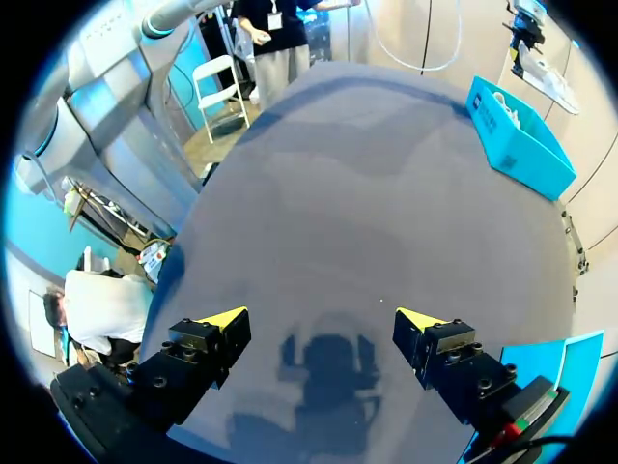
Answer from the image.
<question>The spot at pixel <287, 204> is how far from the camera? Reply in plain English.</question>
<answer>From the viewpoint of this photo, the spot at pixel <287, 204> is 34.7 cm away.</answer>
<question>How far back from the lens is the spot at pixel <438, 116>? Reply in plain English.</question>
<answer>Looking through the camera, the spot at pixel <438, 116> is about 44.6 cm away.</answer>
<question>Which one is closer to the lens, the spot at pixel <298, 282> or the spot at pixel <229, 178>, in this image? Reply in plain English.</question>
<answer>In this photo, of the spot at pixel <298, 282> and the spot at pixel <229, 178>, the one closer to the camera is the spot at pixel <298, 282>.</answer>
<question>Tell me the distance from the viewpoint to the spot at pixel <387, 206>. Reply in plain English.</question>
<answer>The spot at pixel <387, 206> lies at roughly 32.8 cm from the camera.</answer>
